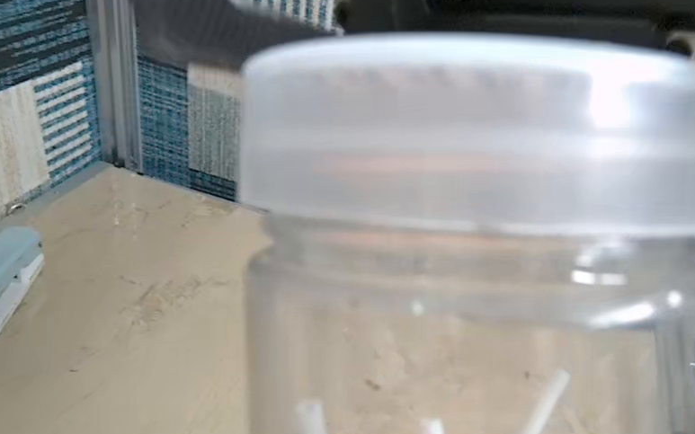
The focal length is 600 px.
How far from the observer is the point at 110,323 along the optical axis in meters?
0.593

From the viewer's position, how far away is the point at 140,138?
84.8cm

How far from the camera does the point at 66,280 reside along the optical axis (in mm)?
637

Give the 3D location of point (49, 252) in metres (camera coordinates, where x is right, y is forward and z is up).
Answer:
(-0.275, 0.668, -0.034)

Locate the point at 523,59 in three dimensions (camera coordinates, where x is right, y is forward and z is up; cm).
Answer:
(1.5, 4.9, 1.2)

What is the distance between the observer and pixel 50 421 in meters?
0.506

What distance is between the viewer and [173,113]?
0.815 meters

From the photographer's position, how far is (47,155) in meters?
0.759

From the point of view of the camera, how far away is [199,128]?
0.811m

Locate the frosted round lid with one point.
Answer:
(492, 124)

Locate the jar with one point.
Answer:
(492, 320)

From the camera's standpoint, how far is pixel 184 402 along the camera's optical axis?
524 millimetres
